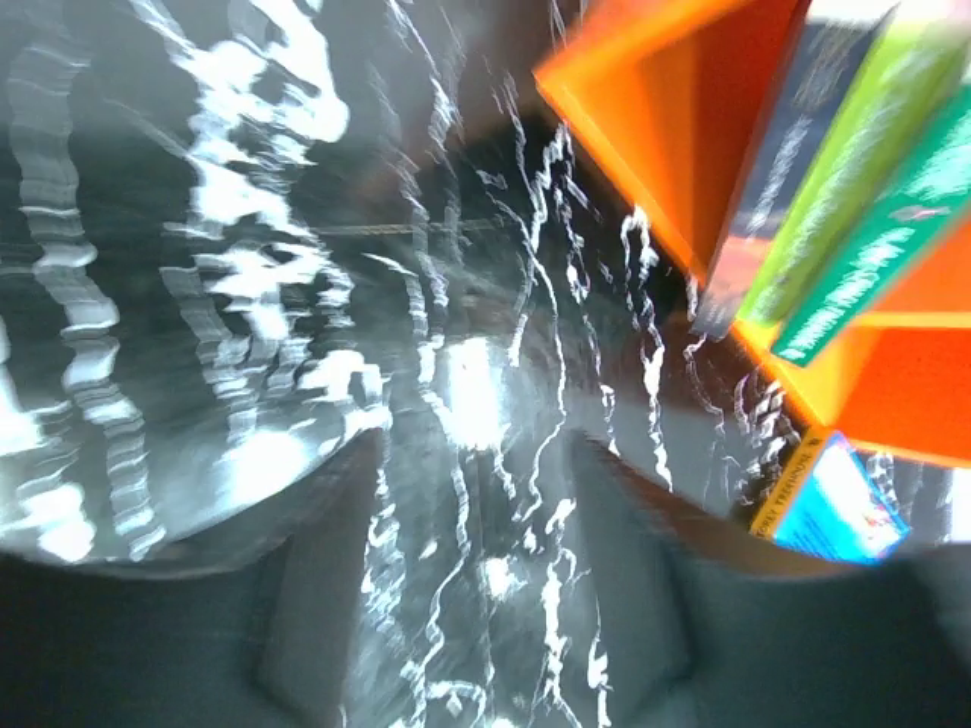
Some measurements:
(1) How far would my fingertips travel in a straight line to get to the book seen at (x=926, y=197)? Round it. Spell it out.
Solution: Eighteen centimetres.
